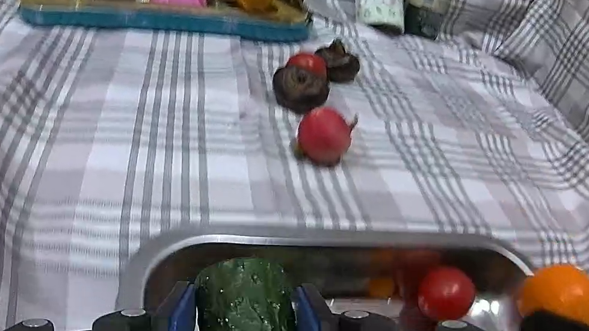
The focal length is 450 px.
If the small can at [426, 3] were pushed toward the left edge of the photo, would it get horizontally farther from the red radish at [325, 136]?
No.

Which way, left or right, should the view swing so the shot moves off the dark round fruit at [299, 86] and onto the orange at [559, 294]?
Right.

In a horizontally flipped, selfie-style version of this photo, is the teal snack tray at [161, 15] on the left or right?
Right.

If this photo were mirrored side-to-side, on which side of centre would the shiny metal tray at [173, 254] be: left or right?
Right.

To have a horizontal scan of the image reach the orange at [559, 294] before the green cucumber chunk at [246, 317], should it begin at the left or right edge?
Right.

